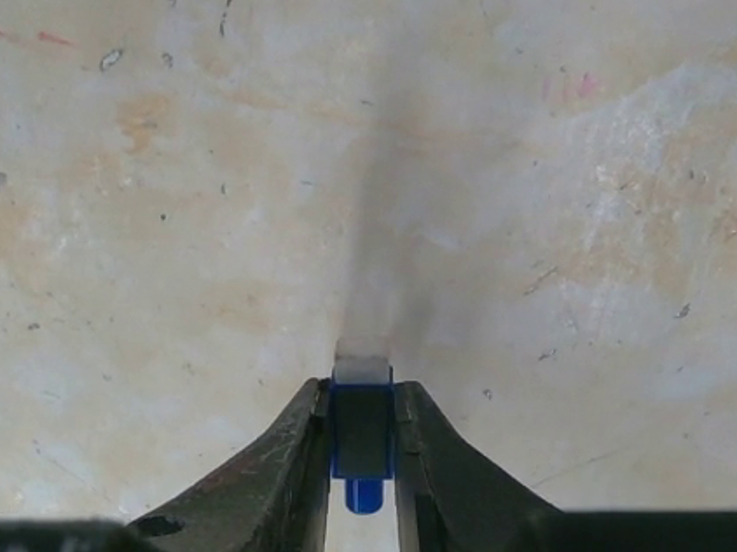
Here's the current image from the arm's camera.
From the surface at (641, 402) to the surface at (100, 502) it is 6 inches.
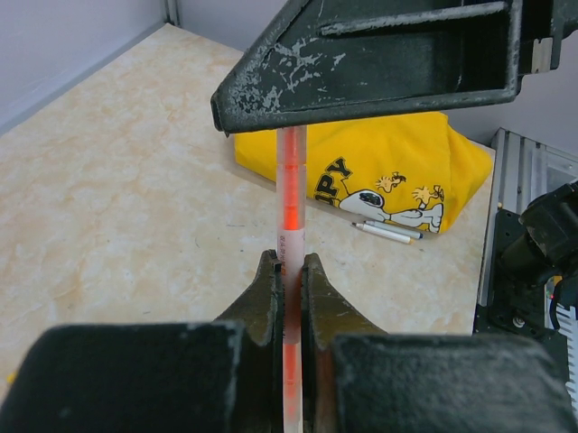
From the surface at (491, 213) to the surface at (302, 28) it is 22 inches.
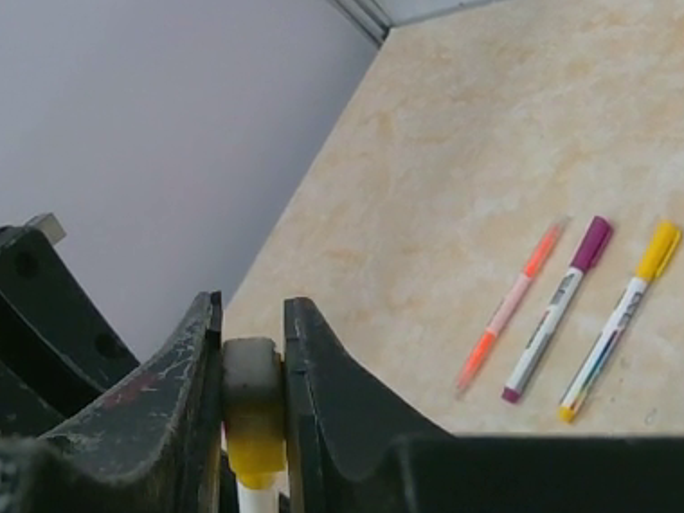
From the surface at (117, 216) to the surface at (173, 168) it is 3 inches.
